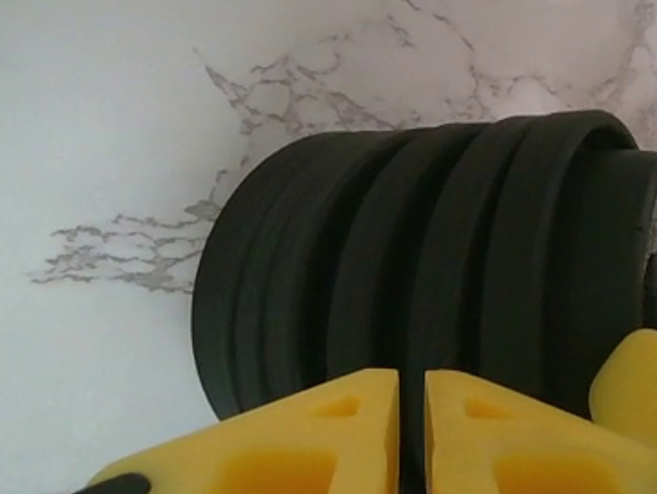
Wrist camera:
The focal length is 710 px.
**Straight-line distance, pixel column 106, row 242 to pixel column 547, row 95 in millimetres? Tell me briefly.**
About 165mm.

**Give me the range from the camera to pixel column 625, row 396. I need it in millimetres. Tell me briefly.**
That's 99mm.

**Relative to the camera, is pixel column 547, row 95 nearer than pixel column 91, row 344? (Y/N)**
N.

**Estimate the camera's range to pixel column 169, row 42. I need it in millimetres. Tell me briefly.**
About 158mm from the camera.

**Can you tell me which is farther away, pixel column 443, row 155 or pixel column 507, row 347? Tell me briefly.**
Pixel column 443, row 155 sits farther back.

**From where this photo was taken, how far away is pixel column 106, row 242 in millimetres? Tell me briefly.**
Roughly 154mm.

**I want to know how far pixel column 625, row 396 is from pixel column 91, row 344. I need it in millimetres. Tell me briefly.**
Roughly 106mm.

